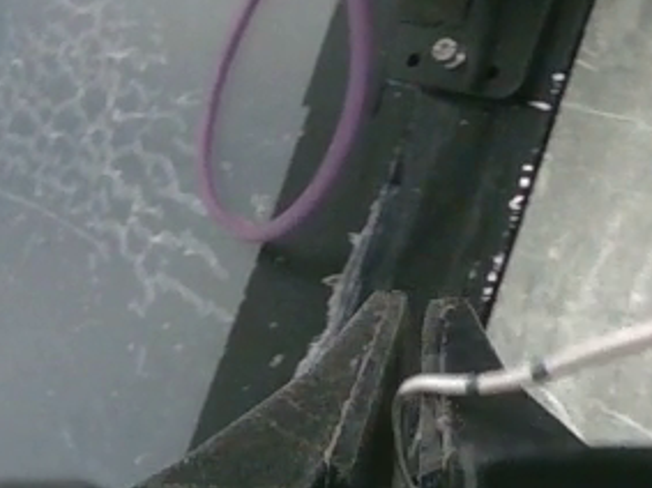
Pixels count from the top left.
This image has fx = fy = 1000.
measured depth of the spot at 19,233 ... 56.9 centimetres.
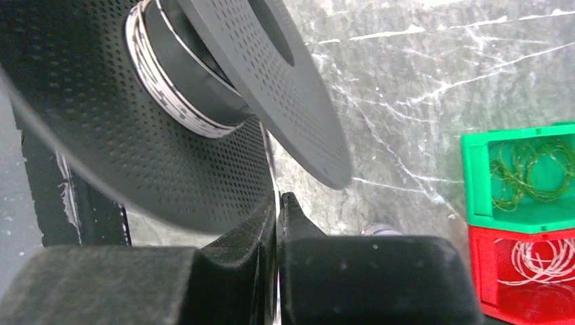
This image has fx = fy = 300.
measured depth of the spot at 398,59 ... 39.3 centimetres.
